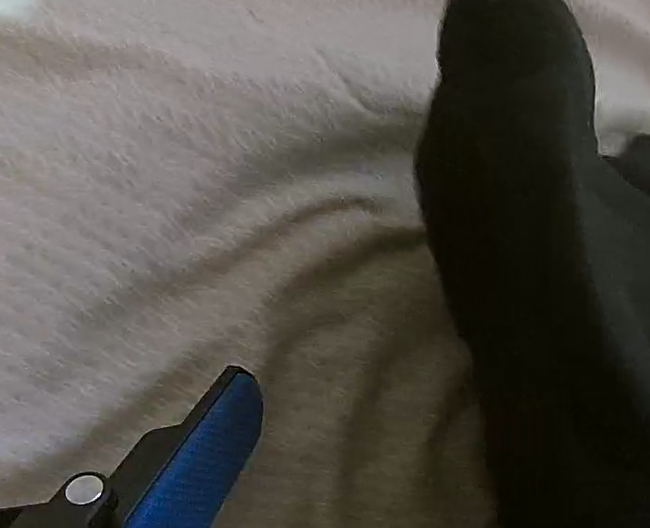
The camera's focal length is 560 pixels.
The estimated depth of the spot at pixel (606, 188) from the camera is 177 millimetres.
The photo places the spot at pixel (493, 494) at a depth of 151 millimetres.
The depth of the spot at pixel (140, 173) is 132 millimetres.
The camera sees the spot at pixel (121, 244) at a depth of 127 millimetres.
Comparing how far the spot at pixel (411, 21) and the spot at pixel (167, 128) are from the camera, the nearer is the spot at pixel (167, 128).
